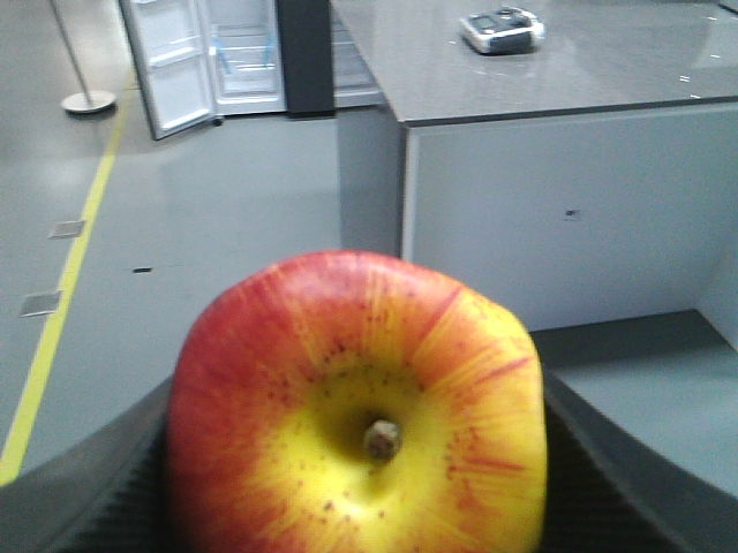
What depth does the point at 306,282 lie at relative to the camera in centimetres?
9.6

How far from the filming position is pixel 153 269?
2.108m

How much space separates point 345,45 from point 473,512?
4.804 feet

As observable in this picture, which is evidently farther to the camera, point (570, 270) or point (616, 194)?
point (570, 270)

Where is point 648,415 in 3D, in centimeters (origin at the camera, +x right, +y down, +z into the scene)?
(80.0, 44.6, 162.7)

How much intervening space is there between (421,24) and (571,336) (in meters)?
1.096

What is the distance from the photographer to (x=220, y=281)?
6.712ft

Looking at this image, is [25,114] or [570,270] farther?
[25,114]

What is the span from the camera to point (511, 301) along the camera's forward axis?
176.4 cm

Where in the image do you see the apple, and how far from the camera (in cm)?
[358, 403], 9.4 cm

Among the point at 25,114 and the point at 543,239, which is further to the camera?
the point at 25,114

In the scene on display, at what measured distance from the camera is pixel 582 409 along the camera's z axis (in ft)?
0.319

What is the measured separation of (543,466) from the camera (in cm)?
8.9

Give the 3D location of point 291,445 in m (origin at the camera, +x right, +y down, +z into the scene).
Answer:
(-0.012, 0.029, 0.090)

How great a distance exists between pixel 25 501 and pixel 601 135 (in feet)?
5.085

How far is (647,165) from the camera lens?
1.540m

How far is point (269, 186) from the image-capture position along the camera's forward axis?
257.3 centimetres

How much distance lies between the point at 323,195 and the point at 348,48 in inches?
45.90
